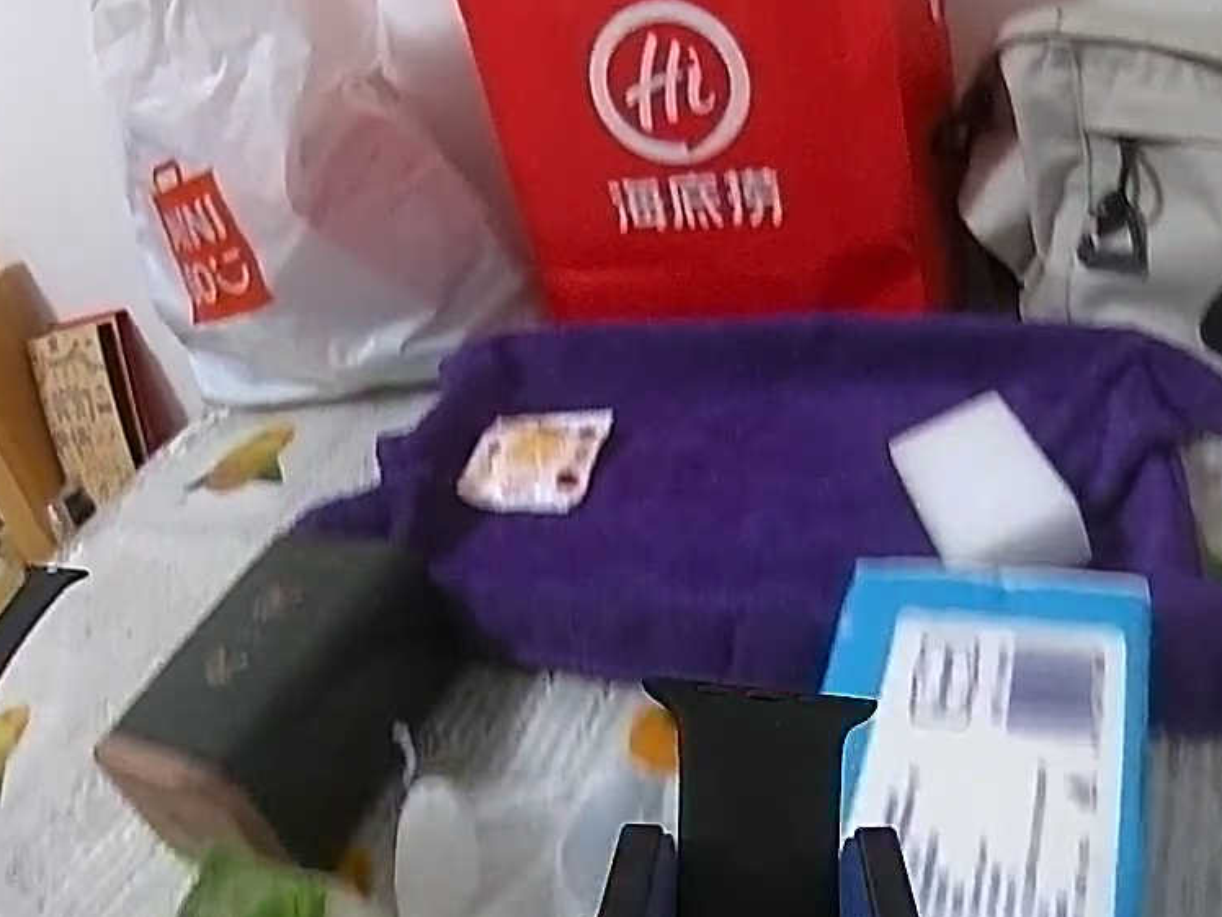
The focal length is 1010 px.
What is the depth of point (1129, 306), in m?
0.43
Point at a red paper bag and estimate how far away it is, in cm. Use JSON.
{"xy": [714, 59], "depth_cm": 42.9}
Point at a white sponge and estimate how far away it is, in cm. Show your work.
Pixel: (985, 496)
Opposite edges: (928, 531), (1054, 468)
Size in pixels = √((1054 - 928)² + (531 - 468)²) = 141 px
True size ≈ 5.1 cm
Depth = focal length × true size / size in pixels = 1010 × 5.1 / 141 = 36.5 cm
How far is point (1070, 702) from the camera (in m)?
0.25
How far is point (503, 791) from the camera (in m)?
0.33
